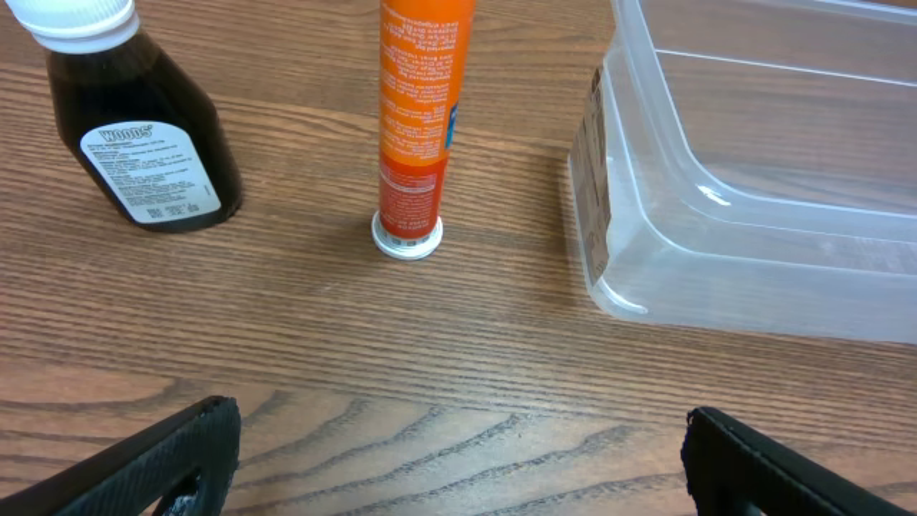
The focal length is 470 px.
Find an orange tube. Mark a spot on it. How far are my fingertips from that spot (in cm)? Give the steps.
Where the fingertips would meet: at (456, 424), depth ≈ 9.5 cm
Orange tube: at (417, 122), depth ≈ 15.2 cm
Forward = object depth - fingertip depth = 15.2 - 9.5 = 5.7 cm
Right of the fingertips ≈ -1.3 cm
Down from the fingertips ≈ -7.8 cm
Straight-line distance = √(forward² + right² + down²) = √(5.7² + (-1.3)² + (-7.8)²) = 9.7 cm
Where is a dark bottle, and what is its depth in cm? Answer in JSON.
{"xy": [136, 122], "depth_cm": 15.8}
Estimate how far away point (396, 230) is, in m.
0.208
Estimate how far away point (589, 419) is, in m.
0.194
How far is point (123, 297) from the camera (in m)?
0.193
